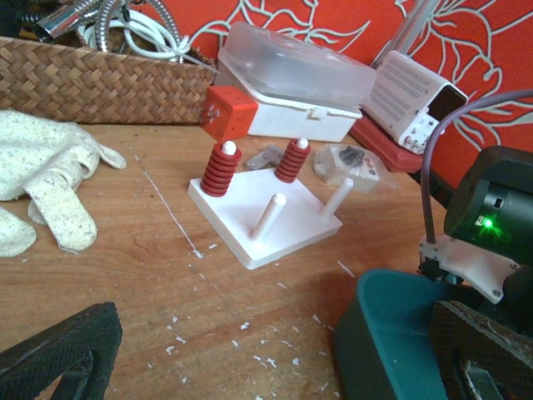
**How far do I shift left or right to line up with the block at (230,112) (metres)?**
left: 0.062 m

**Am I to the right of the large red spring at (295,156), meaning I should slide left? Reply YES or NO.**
NO

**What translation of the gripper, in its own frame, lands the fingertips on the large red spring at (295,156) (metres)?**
right: 0.025 m, down: 0.051 m, forward: 0.325 m

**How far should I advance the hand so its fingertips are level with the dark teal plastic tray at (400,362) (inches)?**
5.4 in

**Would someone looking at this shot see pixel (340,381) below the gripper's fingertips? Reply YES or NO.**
YES

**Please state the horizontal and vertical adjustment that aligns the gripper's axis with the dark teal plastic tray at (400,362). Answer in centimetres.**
right: 11.8 cm, down: 19.0 cm

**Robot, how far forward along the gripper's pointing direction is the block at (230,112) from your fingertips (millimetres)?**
378 mm

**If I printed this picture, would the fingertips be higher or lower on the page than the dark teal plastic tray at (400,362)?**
higher

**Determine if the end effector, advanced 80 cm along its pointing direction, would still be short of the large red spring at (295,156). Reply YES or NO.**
NO

